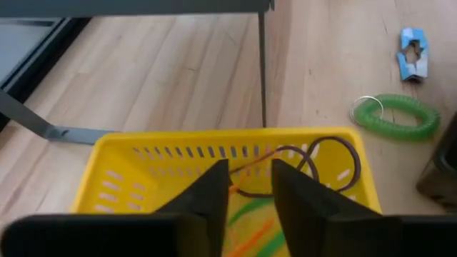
Compute the lateral displacement of the green coil at x=395, y=118 from the center of the fingertips.
A. right 12.2 cm
B. left 12.2 cm
A
left/right + up/down from the gripper's centerline to the blue clip at x=413, y=53
A. left 16.0 cm, down 5.0 cm
B. left 16.0 cm, up 5.0 cm
C. right 16.0 cm, up 5.0 cm
D. right 16.0 cm, down 5.0 cm
C
vertical offset, wrist-cam image, gripper line to the green coil at x=395, y=118
up 0.2 cm
How far should I advance the hand so its fingertips are level with the green coil at x=395, y=118?
A. 16.8 cm
B. 35.1 cm
C. 73.3 cm
D. 8.0 cm
D
Tell me whether the jaws would still fall short of the blue clip at x=413, y=53 once pushed 8.3 cm along their axis.
A. Yes
B. No
A
